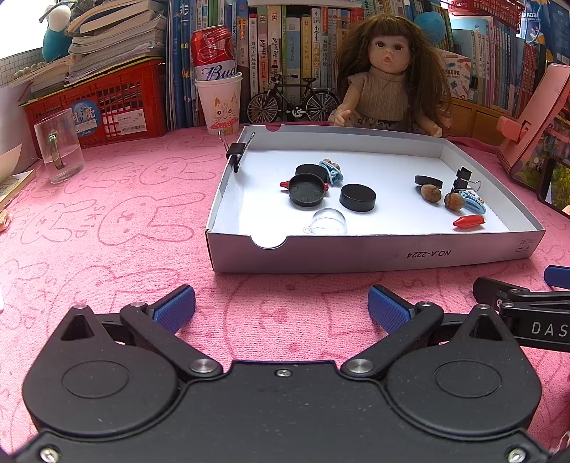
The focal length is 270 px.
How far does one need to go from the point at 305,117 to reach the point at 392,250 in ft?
1.20

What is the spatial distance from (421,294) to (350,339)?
0.205 feet

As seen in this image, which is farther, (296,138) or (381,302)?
(296,138)

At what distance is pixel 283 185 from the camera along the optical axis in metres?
0.25

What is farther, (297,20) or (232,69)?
(297,20)

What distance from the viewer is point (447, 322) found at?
8.1cm

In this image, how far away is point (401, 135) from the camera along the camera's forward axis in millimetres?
338

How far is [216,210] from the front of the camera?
0.588ft

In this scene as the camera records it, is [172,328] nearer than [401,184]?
Yes

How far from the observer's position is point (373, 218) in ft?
0.74

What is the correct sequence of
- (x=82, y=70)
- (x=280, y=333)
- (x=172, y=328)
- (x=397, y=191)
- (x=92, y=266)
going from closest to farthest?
(x=172, y=328) → (x=280, y=333) → (x=92, y=266) → (x=397, y=191) → (x=82, y=70)

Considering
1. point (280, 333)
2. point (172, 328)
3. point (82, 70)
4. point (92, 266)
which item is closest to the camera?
point (172, 328)

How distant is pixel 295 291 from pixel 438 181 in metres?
0.21

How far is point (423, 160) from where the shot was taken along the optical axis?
0.34 metres

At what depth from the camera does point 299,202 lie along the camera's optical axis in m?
0.23

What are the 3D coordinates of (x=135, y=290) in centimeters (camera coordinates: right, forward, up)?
(-10.2, 15.8, -4.5)

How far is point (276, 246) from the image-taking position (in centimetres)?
15.7

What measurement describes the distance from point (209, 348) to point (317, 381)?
0.10m

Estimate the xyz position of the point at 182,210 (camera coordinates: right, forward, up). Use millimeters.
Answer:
(-93, 235, 13)

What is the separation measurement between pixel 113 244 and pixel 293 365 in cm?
20.0

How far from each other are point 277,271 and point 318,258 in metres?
0.03

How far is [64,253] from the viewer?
181 millimetres

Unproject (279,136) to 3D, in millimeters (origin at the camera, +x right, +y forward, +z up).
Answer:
(-6, 342, 117)
